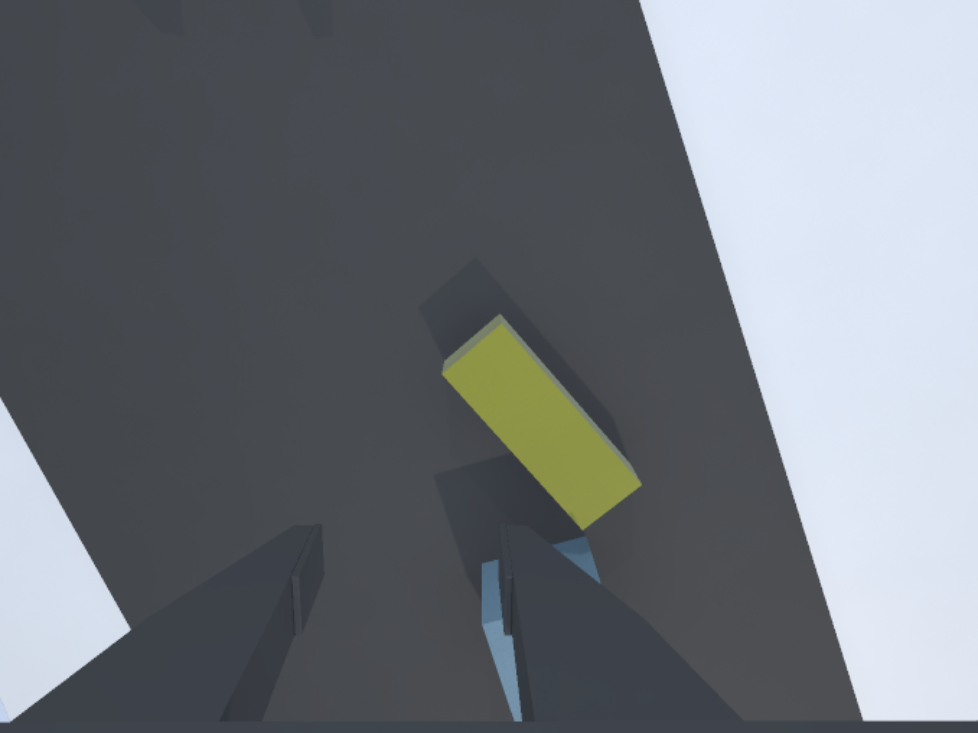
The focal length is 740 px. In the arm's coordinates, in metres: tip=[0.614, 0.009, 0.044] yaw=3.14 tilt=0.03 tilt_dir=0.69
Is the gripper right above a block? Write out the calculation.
Block: at (540, 422)
Going straight down, the gripper lands at: (440, 395)
Gap right in the image ≈ 0.032 m
Gap up in the image ≈ -0.004 m
Image right, in the arm's axes = (cos(yaw), sin(yaw)) = (cos(3.14), sin(3.14)) = (-1.000, 0.002)
Image up, in the arm's axes = (-sin(yaw), cos(yaw)) = (-0.002, -1.000)
Move = gap right × image right + gap up × image up = 0.032 × (-1.000, 0.002) + (-0.004) × (-0.002, -1.000) = (-0.032, 0.004) m
Goal = tip + move = (0.614, 0.009) + (-0.032, 0.004) = (0.582, 0.013) m
Length of the move = √((-0.032)² + 0.004²) = 0.032 m
Lined up (within 0.02 m)? 0.032 ≥ 0.02, so no
